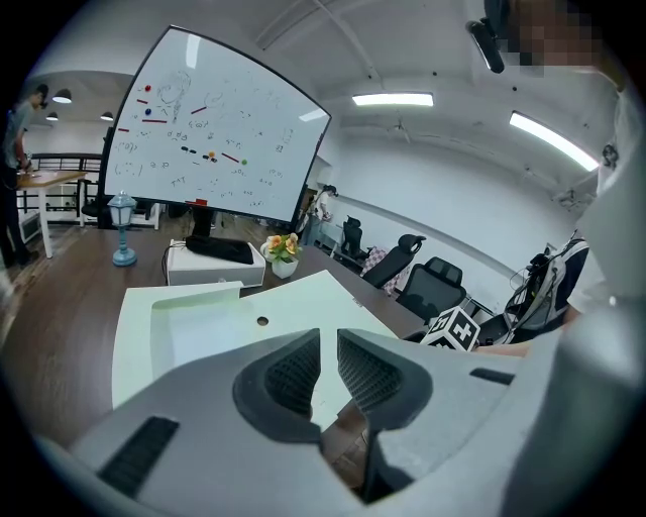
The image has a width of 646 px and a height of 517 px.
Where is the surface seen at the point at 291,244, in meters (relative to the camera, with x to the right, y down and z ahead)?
(-0.113, -0.033, 0.493)

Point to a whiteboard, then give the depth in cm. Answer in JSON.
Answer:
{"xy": [213, 131], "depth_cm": 53.2}

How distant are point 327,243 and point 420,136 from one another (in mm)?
3013

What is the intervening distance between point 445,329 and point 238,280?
1.507 ft

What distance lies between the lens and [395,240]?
9.719 feet

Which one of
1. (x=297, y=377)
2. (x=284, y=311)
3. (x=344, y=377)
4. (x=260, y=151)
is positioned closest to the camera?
(x=297, y=377)

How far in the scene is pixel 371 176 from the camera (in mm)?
3090

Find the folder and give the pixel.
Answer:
(202, 323)

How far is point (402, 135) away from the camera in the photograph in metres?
2.467

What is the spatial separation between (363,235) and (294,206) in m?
2.525

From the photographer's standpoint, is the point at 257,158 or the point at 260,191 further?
the point at 260,191

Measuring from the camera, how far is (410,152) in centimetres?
254.1

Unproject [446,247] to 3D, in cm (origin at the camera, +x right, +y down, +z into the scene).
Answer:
(222.6, -12.7, 236.7)

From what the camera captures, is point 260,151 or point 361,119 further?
point 361,119

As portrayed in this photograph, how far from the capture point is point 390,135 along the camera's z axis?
2673 millimetres

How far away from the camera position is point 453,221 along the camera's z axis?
221.9 cm

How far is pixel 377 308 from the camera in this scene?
1.828ft

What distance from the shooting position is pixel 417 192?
2570mm

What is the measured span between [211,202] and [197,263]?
24.13 inches
